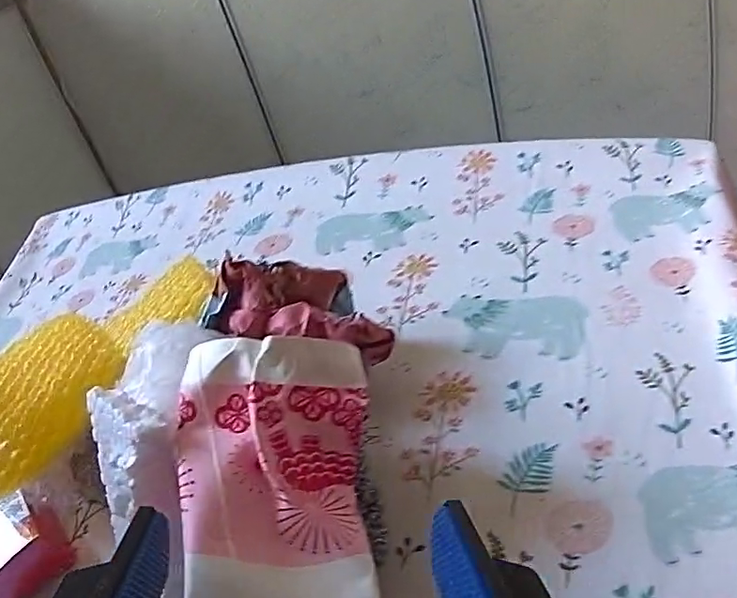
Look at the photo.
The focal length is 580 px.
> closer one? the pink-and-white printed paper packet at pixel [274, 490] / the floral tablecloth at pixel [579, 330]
The pink-and-white printed paper packet, it seems.
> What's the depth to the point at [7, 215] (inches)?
About 32.8 in.
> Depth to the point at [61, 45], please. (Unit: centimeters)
Roughly 90.8 cm.
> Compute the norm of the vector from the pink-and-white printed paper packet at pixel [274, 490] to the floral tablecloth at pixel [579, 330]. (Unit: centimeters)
They're about 15.6 cm apart.
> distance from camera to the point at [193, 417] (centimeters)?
Maybe 15.4 cm.
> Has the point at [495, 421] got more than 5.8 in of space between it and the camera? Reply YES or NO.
YES.
